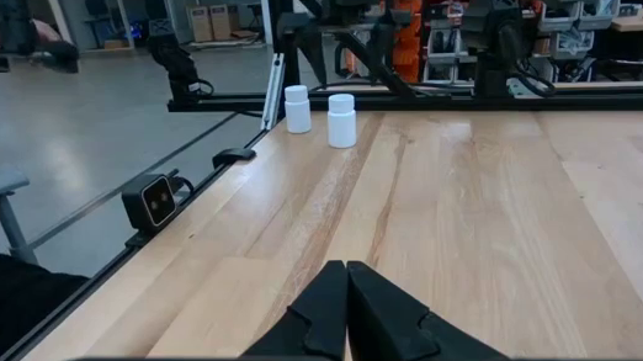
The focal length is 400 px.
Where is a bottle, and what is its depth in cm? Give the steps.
Position in the image: (297, 102)
Endpoints: (295, 85), (300, 132)
Span in pixels = √((300 - 295)² + (132 - 85)²) = 47 px
Physical span ≈ 7.4 cm
Depth = focal length · physical span / span in pixels = 400 · 7.4 / 47 = 63.0 cm
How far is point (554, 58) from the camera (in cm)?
190.9
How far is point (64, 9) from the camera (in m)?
4.919
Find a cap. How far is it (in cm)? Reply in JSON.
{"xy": [341, 101], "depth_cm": 55.9}
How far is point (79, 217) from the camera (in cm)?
199.0
